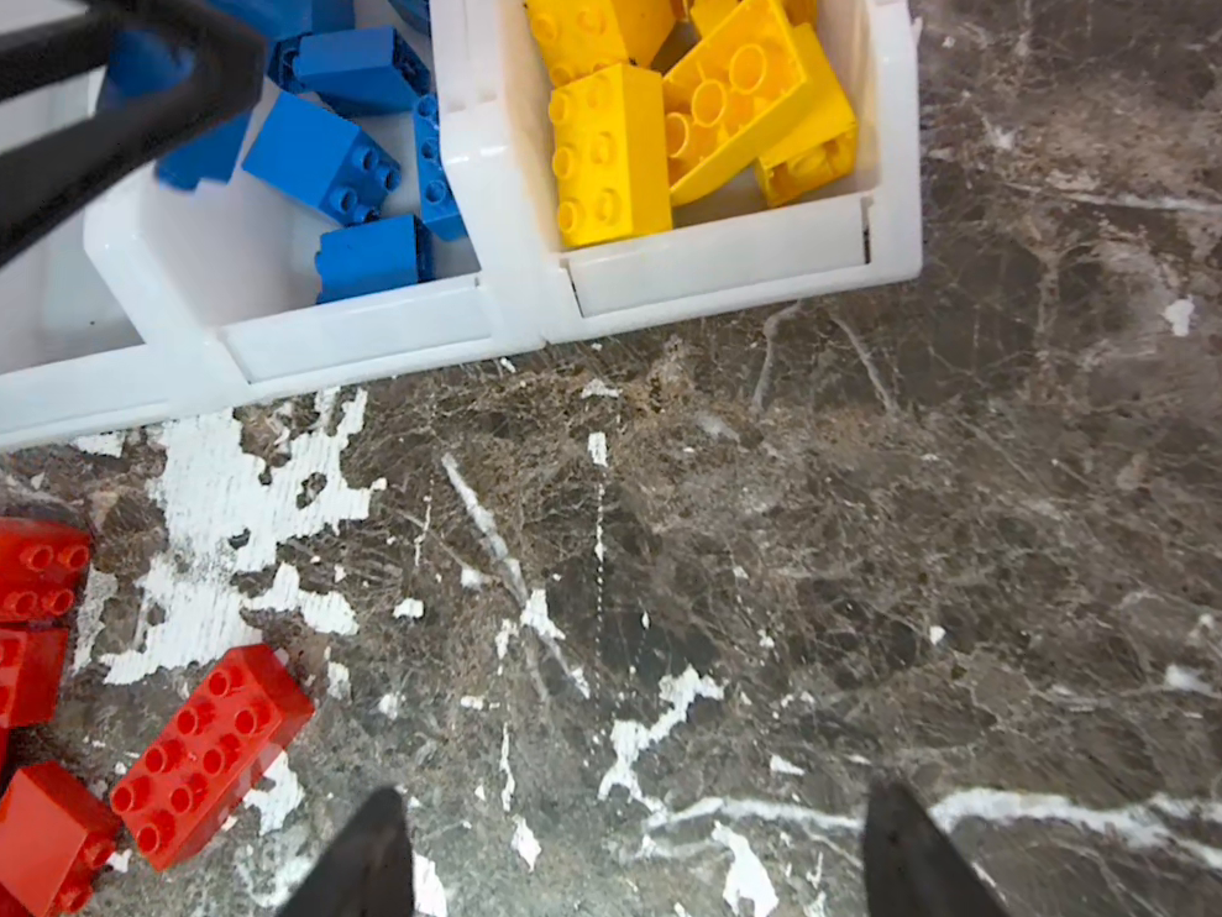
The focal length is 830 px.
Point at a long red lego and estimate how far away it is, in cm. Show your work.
Pixel: (247, 711)
Edge pixels: (171, 723), (249, 787)
Span in pixels = √((249 - 171)² + (787 - 723)²) = 101 px
Actual span ≈ 3.3 cm
Depth = focal length · actual span / span in pixels = 830 · 3.3 / 101 = 27.1 cm
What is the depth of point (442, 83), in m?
0.241
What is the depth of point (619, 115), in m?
0.250
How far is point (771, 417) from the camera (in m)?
0.281
